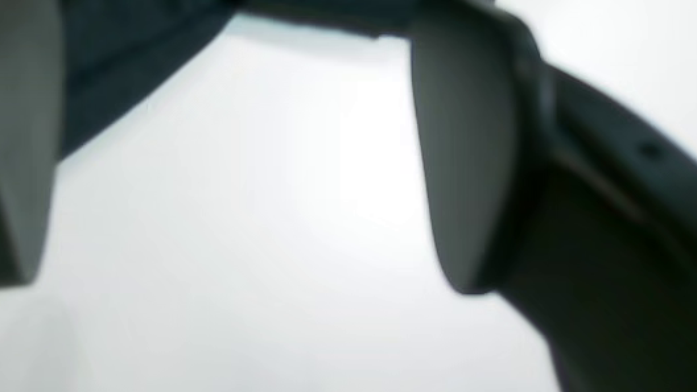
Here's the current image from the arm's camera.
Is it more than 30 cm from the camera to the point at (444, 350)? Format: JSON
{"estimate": false}
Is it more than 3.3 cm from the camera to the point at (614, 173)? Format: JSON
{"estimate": true}
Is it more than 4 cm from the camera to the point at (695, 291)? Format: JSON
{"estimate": true}
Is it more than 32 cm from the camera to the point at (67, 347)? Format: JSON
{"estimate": false}
